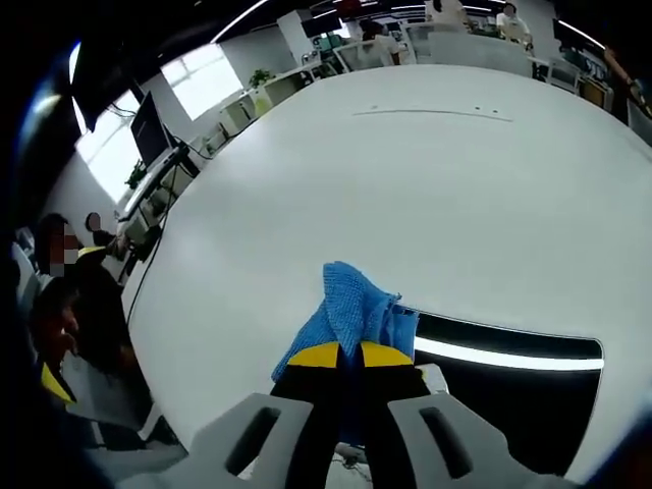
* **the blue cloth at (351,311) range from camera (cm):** 10.9
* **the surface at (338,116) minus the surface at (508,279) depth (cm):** 27.7
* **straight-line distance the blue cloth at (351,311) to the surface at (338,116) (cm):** 42.7
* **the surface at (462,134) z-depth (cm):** 23.8
